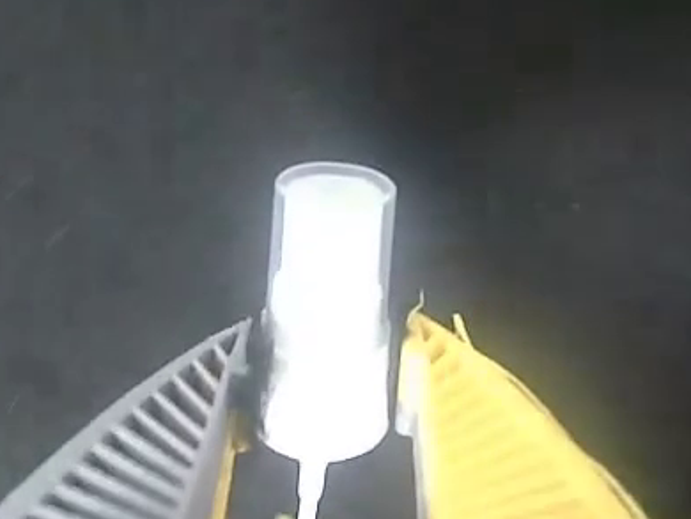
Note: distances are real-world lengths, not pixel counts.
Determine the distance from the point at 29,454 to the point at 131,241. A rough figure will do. around 6 centimetres
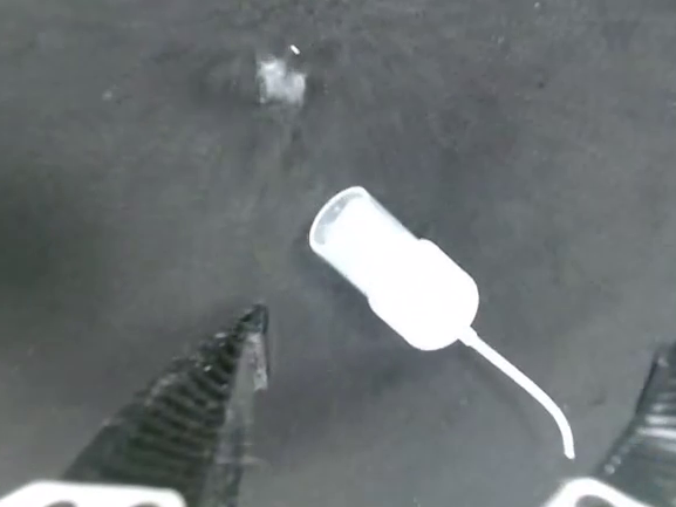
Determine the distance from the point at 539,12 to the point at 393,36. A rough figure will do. around 3 centimetres
